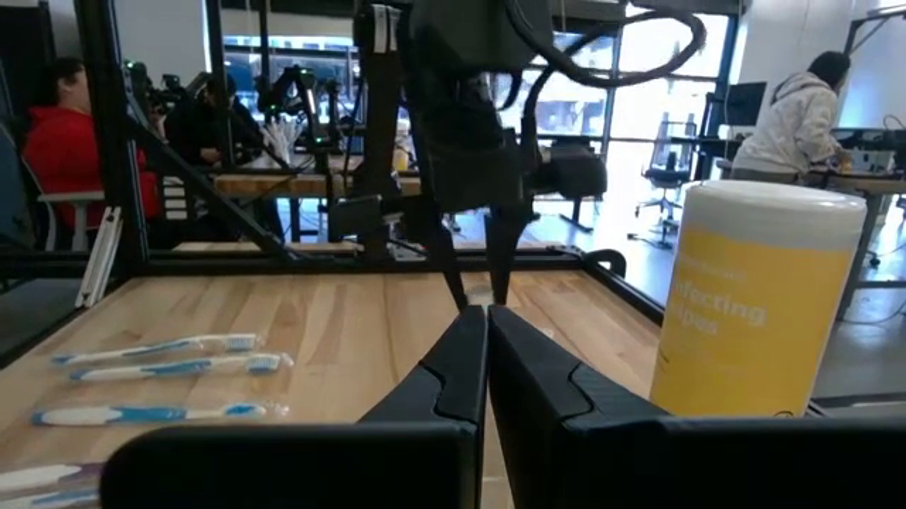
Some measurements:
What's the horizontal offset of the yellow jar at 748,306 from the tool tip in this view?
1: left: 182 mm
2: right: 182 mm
2
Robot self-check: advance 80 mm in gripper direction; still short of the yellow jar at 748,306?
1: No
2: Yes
2
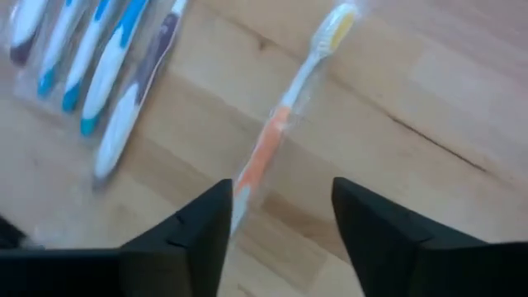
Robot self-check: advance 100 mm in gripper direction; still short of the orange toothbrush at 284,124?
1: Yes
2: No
2
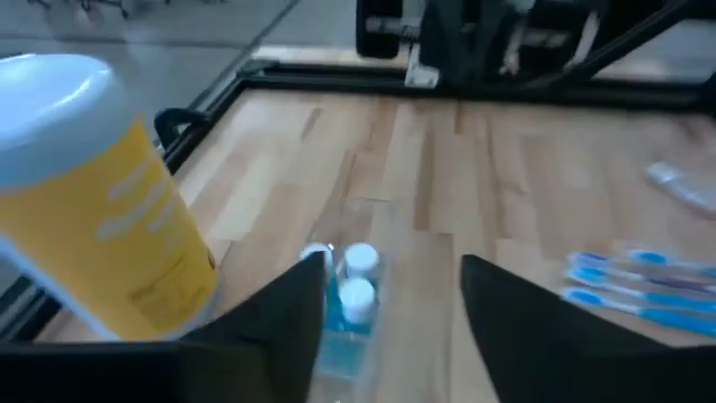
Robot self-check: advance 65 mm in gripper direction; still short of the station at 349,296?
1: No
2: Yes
2
